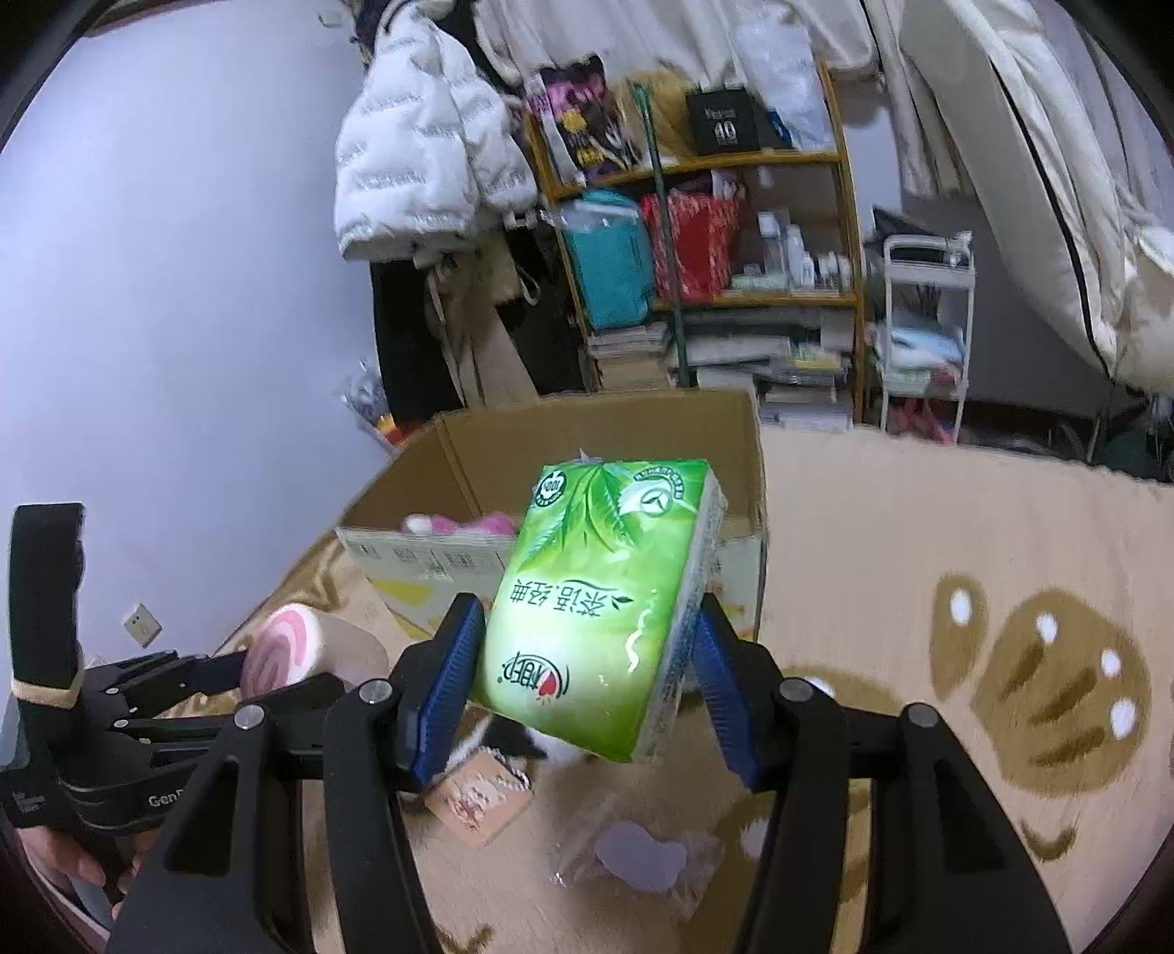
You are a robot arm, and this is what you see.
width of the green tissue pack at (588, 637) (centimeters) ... 4.9
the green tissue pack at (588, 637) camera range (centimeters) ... 9.8
